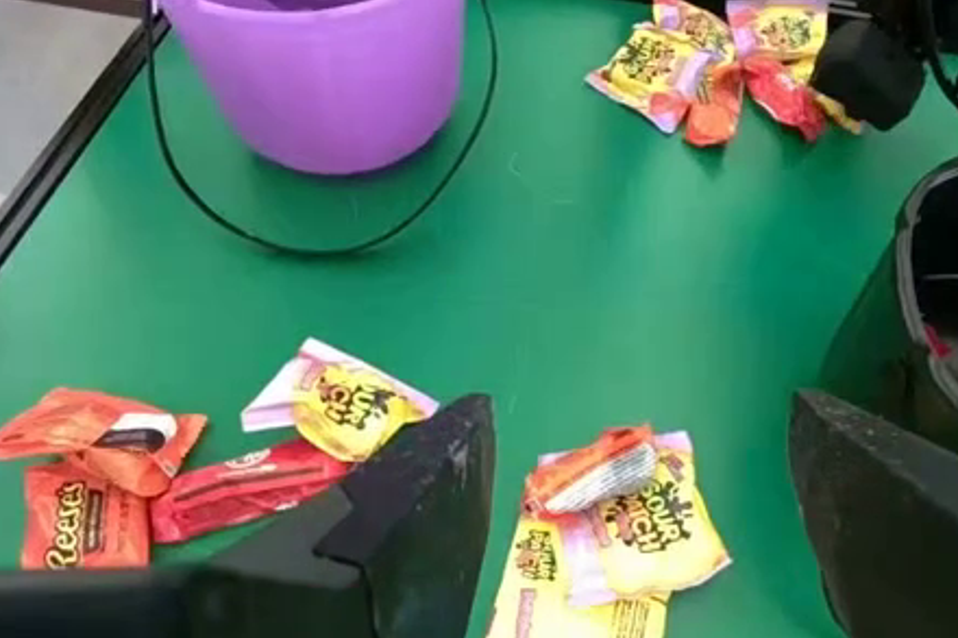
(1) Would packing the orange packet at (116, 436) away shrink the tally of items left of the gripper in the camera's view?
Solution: yes
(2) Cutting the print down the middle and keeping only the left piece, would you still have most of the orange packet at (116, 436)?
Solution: yes
